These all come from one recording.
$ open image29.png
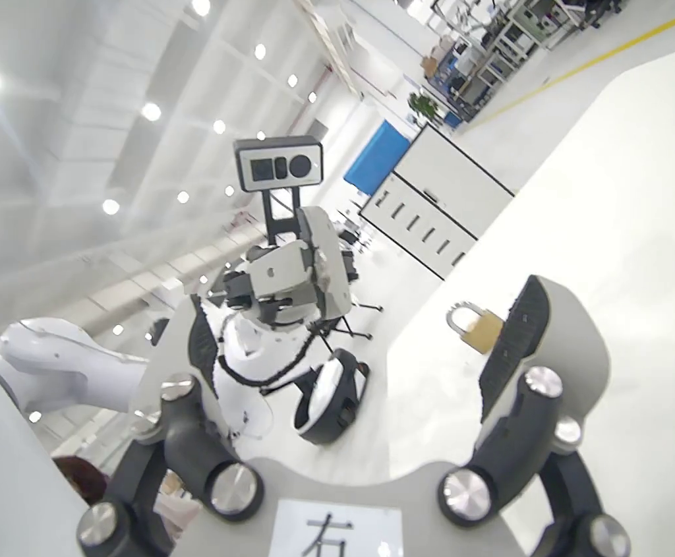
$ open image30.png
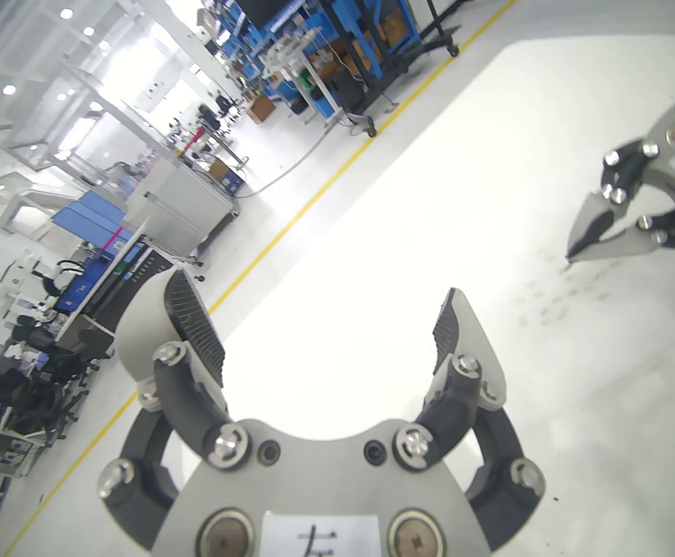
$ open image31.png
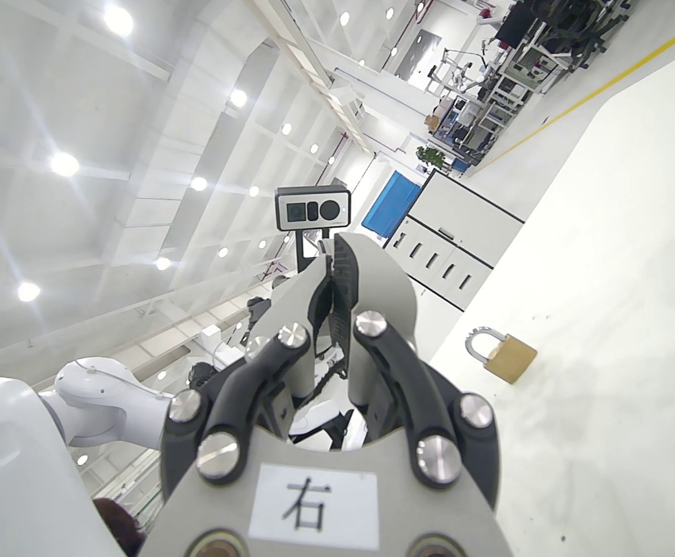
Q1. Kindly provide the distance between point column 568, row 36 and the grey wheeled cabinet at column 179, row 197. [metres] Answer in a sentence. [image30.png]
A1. Measured in 3D, the distance from point column 568, row 36 to the grey wheeled cabinet at column 179, row 197 is 3.52 metres.

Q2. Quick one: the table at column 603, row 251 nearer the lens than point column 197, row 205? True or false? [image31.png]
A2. True.

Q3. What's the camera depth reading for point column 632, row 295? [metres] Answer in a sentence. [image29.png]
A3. Point column 632, row 295 is at a depth of 0.24 metres.

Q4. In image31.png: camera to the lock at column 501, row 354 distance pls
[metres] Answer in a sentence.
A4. Seen from the camera, the lock at column 501, row 354 lies at a depth of 0.33 metres.

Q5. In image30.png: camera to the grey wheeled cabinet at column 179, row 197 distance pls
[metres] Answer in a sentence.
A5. Along the camera's viewing axis, the grey wheeled cabinet at column 179, row 197 is 2.79 metres out.

